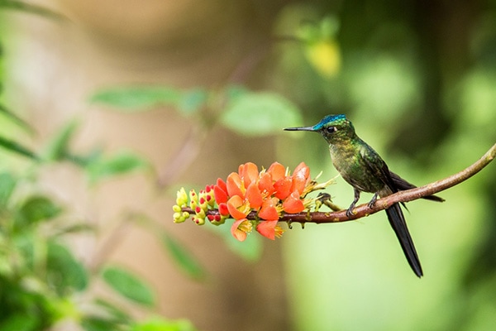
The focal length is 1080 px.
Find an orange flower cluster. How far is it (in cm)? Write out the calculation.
Position in the image: (250, 199)
Edges: (174, 212), (331, 180)
Span in pixels = sqrt((331 - 174)**2 + (212 - 180)**2) = 160 px
Actual span ~ 8.6 cm
Depth = focal length * actual span / span in pixels = 1080 * 8.6 / 160 = 58.0 cm
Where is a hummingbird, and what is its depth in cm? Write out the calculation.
Position in the image: (367, 175)
Edges: (324, 117), (422, 275)
Span in pixels = sqrt((422 - 324)**2 + (275 - 117)**2) = 186 px
Actual span ~ 10.5 cm
Depth = focal length * actual span / span in pixels = 1080 * 10.5 / 186 = 61.0 cm
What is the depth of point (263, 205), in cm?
57.4
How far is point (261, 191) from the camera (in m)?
0.58
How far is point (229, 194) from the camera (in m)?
0.58
